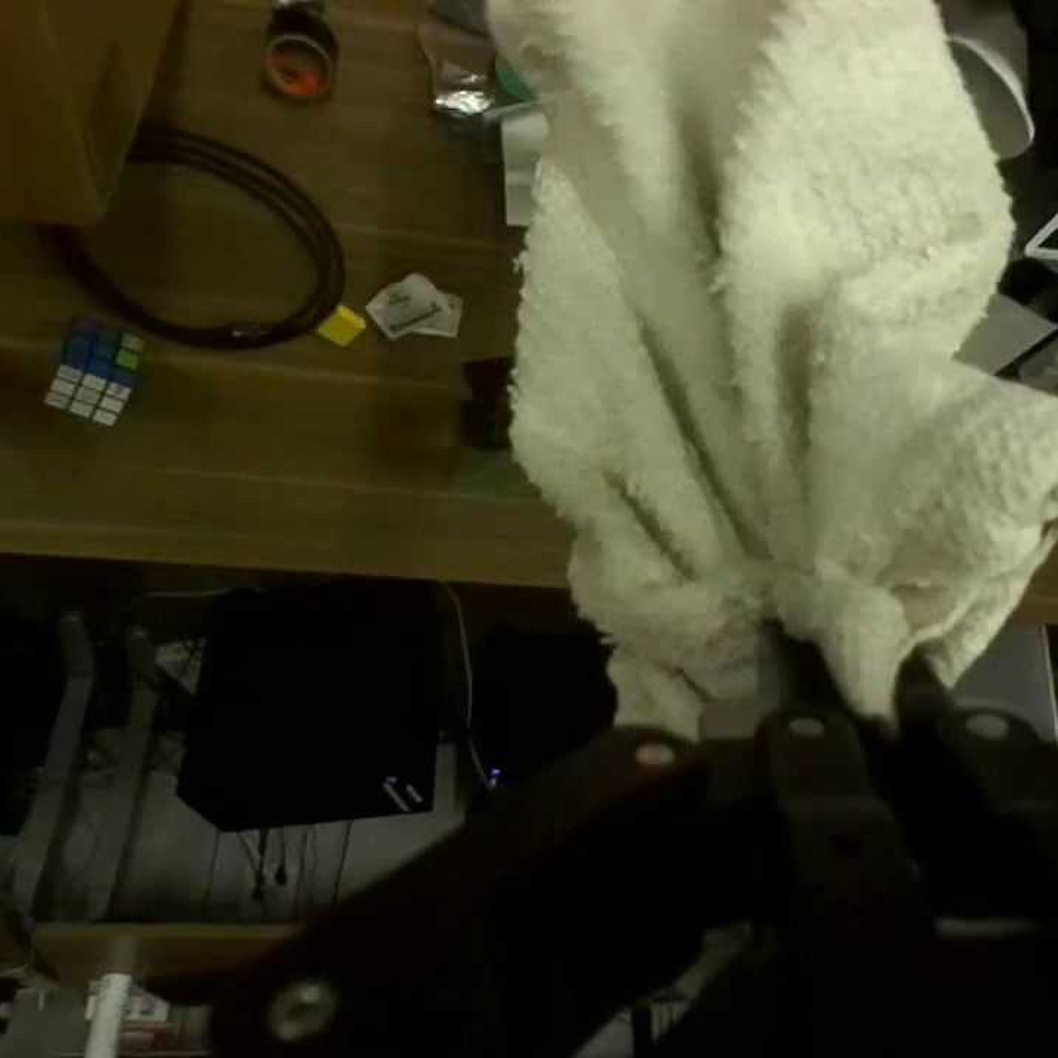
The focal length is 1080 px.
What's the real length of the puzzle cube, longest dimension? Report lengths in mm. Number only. 83
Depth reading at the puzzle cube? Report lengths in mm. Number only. 892
